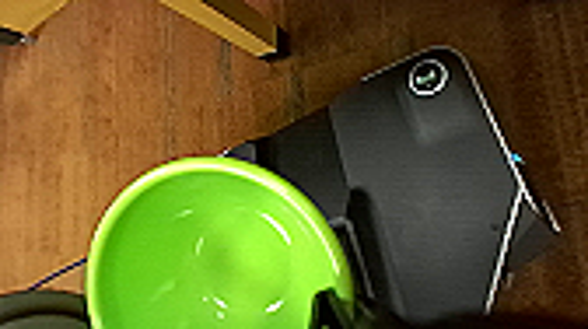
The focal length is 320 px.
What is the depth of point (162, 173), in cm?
15.0
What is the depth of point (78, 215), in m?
1.609
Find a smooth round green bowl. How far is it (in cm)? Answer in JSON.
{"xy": [215, 257], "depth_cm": 17.0}
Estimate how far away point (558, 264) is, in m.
0.596
